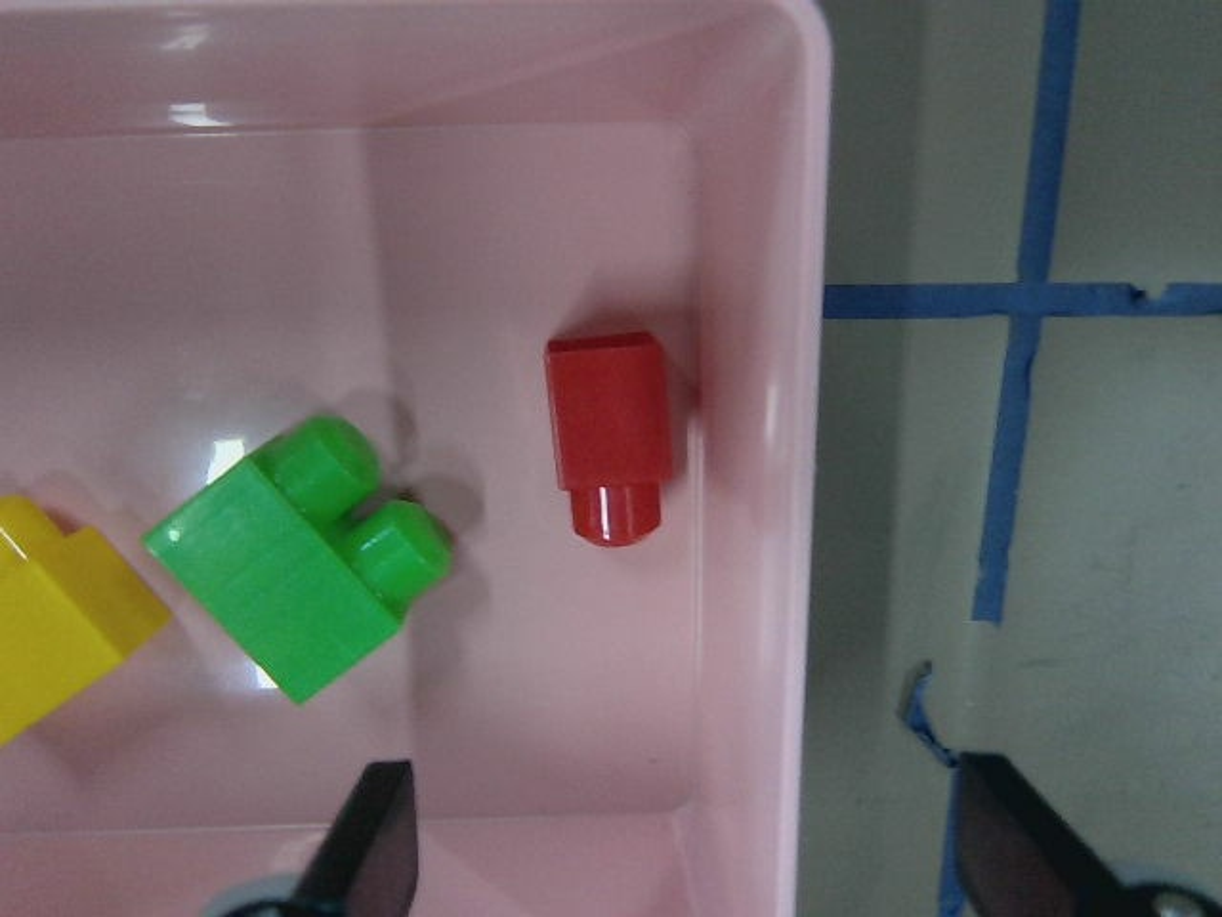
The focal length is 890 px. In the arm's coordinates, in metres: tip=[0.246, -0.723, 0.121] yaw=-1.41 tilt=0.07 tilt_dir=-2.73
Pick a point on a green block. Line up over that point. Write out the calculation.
Green block: pixel (308, 583)
Spot straight below the gripper: (646, 574)
Error right in the picture ≈ -0.094 m
Error up in the picture ≈ 0.011 m
Picture right, in the arm's axes = (cos(yaw), sin(yaw)) = (cos(-1.41), sin(-1.41)) = (0.160, -0.987)
Picture up, in the arm's axes = (-sin(yaw), cos(yaw)) = (0.987, 0.160)
Move = error right · picture right + error up · picture up = -0.094 · (0.160, -0.987) + 0.011 · (0.987, 0.160) = (-0.004, 0.095) m
Target = tip + move = (0.246, -0.723) + (-0.004, 0.095) = (0.242, -0.628) m
Distance to move = √((-0.004)² + 0.095²) = 0.095 m
Lined up before the move (within 0.02 m)? 0.095 ≥ 0.02, so no
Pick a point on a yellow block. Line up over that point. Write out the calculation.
Yellow block: pixel (79, 610)
Spot straight below the gripper: (646, 574)
Error right in the picture ≈ -0.159 m
Error up in the picture ≈ 0.005 m, ignoring height (the point only appears below the landing spot because of the viewpoint)
Picture right, in the arm's axes = (cos(yaw), sin(yaw)) = (cos(-1.41), sin(-1.41)) = (0.160, -0.987)
Picture up, in the arm's axes = (-sin(yaw), cos(yaw)) = (0.987, 0.160)
Move = error right · picture right + error up · picture up = -0.159 · (0.160, -0.987) + 0.005 · (0.987, 0.160) = (-0.021, 0.158) m
Target = tip + move = (0.246, -0.723) + (-0.021, 0.158) = (0.225, -0.565) m
Distance to move = √((-0.021)² + 0.158²) = 0.159 m
Lined up before the move (within 0.02 m)? 0.159 ≥ 0.02, so no
